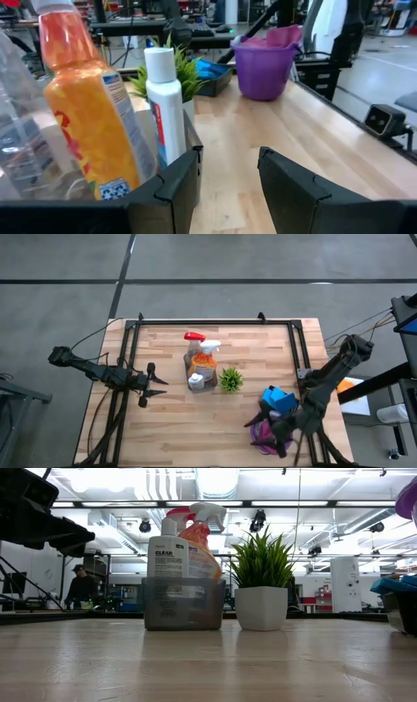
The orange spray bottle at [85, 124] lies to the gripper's left.
